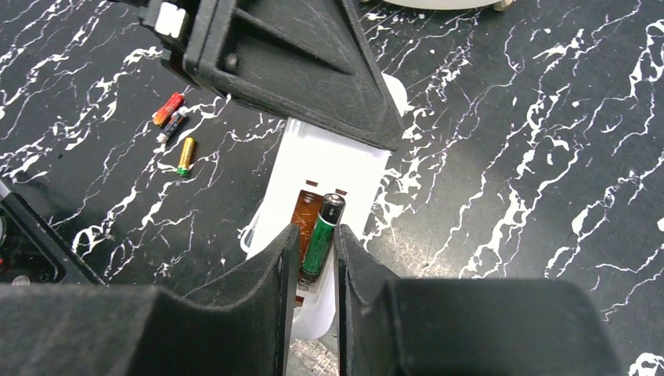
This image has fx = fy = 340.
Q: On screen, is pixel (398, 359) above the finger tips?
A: No.
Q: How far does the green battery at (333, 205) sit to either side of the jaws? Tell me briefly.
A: Maybe 0.8 centimeters to the right.
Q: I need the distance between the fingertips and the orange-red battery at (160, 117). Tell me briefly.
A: About 30.9 centimeters straight-line.
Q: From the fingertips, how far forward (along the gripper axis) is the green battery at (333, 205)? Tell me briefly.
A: 0.8 centimeters or so.
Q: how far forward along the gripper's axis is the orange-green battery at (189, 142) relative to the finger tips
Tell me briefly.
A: Still 19.5 centimeters.
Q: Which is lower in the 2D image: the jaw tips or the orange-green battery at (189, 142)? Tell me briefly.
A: The jaw tips are lower in the 2D image.
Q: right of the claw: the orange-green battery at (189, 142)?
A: no
